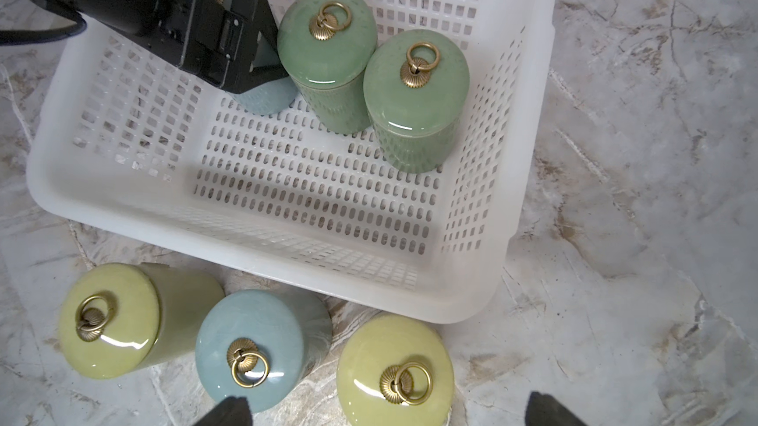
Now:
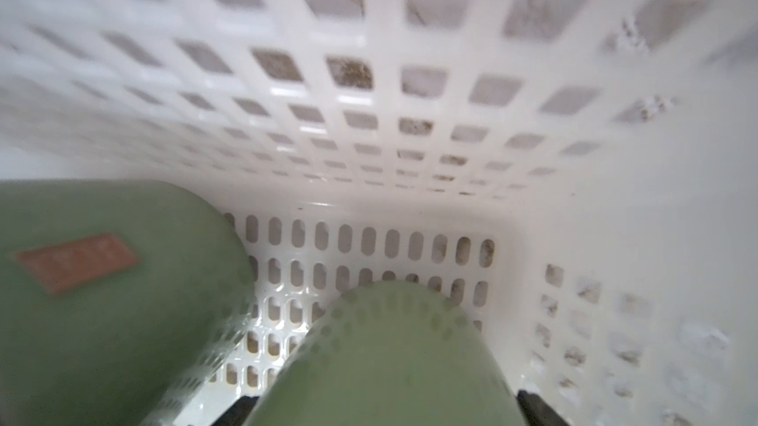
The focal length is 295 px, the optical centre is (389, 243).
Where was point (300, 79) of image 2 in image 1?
out of view
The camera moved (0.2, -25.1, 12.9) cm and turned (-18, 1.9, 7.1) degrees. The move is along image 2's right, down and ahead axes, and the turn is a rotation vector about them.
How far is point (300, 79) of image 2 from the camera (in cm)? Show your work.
Match in image 1: out of view, so can't triangulate
Estimated depth ≈ 4.9 cm
